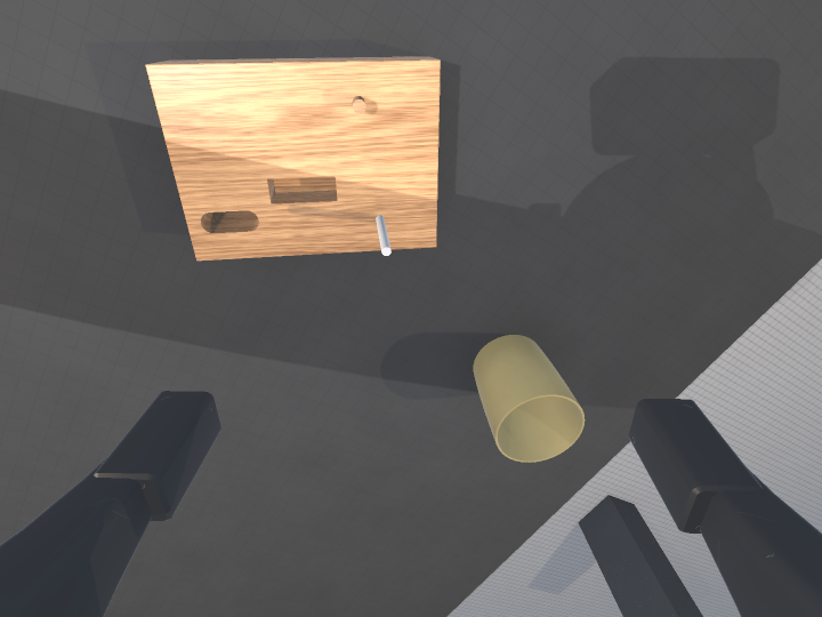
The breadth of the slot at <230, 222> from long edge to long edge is 13 mm.
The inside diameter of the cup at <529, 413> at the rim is 62 mm.
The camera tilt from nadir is 31°.
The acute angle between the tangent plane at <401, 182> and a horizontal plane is 0°.
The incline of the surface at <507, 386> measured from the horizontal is 89°.
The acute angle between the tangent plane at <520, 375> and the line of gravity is 1°.
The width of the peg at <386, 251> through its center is 5 mm.
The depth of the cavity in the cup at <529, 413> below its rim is 71 mm.
